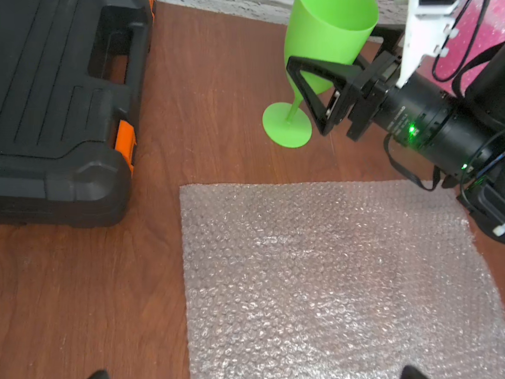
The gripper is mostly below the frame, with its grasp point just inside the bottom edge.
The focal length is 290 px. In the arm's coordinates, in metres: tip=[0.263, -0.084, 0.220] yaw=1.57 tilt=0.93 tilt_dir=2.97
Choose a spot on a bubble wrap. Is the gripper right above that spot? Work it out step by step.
Bubble wrap: at (340, 284)
Going straight down, the gripper lands at: (210, 365)
Error right in the picture ~ 0.142 m
Error up in the picture ~ 0.077 m
Picture right, in the arm's axes = (cos(yaw), sin(yaw)) = (cos(1.57), sin(1.57)) = (0.001, 1.000)
Picture up, in the arm's axes = (-sin(yaw), cos(yaw)) = (-1.000, 0.001)
Move = error right * picture right + error up * picture up = 0.142 * (0.001, 1.000) + 0.077 * (-1.000, 0.001) = (-0.077, 0.142) m
Goal = tip + move = (0.263, -0.084) + (-0.077, 0.142) = (0.186, 0.058) m
Distance to move = sqrt((-0.077)**2 + 0.142**2) = 0.162 m
Lined up (within 0.02 m)? 0.162 >= 0.02, so no
